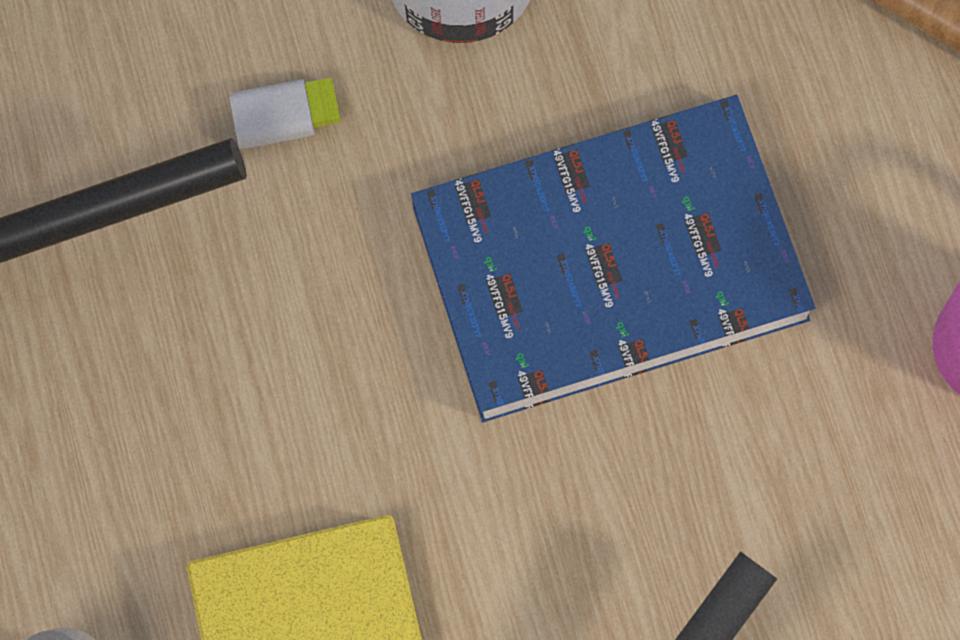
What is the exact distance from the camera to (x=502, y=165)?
123.8 cm

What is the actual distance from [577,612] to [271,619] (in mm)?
153

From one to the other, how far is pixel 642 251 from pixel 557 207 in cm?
4.9

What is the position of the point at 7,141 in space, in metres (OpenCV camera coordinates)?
(-0.251, -0.095, 1.272)

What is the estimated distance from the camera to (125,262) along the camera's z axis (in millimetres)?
1253

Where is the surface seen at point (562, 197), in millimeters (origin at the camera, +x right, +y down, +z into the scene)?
(42, -63, 1232)

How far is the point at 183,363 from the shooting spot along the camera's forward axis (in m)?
1.237

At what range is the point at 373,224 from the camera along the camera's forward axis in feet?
4.120

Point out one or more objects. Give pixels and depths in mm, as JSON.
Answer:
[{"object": "plug", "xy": [283, 111], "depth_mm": 1256}]

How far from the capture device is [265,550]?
1183 mm

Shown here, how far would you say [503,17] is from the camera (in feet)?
4.133

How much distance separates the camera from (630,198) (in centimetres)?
123.1

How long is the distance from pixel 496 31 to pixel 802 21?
0.539 feet

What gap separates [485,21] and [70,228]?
241mm

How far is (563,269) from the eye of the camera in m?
1.222

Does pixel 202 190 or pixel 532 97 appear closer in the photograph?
pixel 202 190
